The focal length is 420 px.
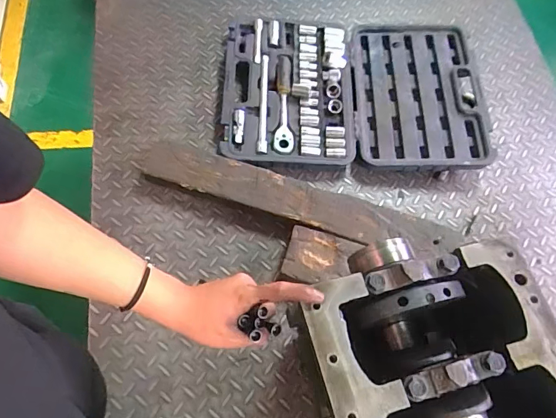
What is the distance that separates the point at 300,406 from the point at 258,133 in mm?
524

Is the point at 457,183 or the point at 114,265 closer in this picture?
the point at 114,265

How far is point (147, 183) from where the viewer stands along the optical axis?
862mm

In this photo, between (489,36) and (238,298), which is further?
(489,36)

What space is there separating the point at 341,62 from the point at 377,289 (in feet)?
2.207

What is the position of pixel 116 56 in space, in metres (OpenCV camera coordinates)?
(-0.384, -0.360, 1.006)

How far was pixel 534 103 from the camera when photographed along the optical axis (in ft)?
3.300

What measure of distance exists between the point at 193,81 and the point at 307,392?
2.335ft

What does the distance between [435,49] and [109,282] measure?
3.004ft

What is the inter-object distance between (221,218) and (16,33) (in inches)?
79.83

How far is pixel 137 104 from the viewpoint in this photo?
3.099 feet

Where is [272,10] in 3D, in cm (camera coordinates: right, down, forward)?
(-1.5, -52.9, 113.5)

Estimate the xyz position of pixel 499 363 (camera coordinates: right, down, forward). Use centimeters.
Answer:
(22.9, 15.9, 43.8)

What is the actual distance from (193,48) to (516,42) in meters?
0.818

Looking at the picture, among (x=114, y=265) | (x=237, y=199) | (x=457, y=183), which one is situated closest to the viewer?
(x=114, y=265)

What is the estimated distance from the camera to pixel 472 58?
980 millimetres

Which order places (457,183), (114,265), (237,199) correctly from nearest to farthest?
(114,265)
(237,199)
(457,183)

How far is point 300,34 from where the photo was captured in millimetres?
1020

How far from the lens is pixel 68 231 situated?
16.36 inches

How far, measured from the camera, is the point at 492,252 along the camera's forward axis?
486 millimetres

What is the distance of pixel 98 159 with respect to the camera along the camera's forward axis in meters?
0.877

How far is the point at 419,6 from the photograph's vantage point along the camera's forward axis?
115.6cm

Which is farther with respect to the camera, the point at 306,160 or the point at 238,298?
the point at 306,160
